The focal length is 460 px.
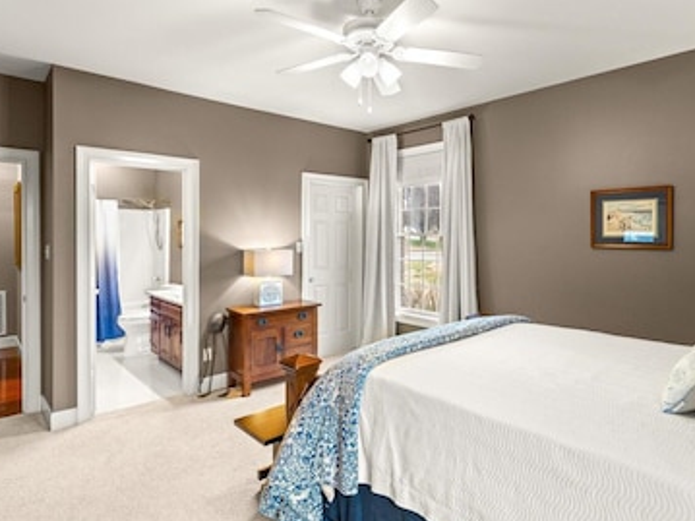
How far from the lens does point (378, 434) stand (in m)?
1.94

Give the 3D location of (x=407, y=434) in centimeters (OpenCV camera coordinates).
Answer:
(25, 67, 182)

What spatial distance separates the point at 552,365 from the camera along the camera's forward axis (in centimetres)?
209

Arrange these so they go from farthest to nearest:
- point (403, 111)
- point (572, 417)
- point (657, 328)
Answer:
point (403, 111)
point (657, 328)
point (572, 417)

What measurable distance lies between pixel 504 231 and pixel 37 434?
3970 millimetres

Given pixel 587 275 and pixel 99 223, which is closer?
pixel 587 275

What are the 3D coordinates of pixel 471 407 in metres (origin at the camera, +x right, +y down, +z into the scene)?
(0.46, 0.53, 1.65)

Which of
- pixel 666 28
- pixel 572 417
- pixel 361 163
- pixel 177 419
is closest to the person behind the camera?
pixel 572 417

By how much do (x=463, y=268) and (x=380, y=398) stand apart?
8.62 ft

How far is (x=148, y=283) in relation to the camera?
6.67m

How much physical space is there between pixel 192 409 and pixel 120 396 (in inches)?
33.5

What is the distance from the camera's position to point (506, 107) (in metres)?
4.04

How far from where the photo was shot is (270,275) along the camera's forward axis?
15.2ft

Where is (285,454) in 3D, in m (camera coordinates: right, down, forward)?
(-0.25, 0.86, 2.18)

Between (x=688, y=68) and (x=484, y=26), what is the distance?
152 centimetres

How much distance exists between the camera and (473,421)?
5.26 ft

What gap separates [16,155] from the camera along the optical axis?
3.94 meters

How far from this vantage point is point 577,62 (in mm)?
3182

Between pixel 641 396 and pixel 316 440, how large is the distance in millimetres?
1357

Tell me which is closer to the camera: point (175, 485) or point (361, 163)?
point (175, 485)

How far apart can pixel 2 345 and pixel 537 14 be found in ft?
23.5

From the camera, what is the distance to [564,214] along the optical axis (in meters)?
3.68

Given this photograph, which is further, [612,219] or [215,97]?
[215,97]
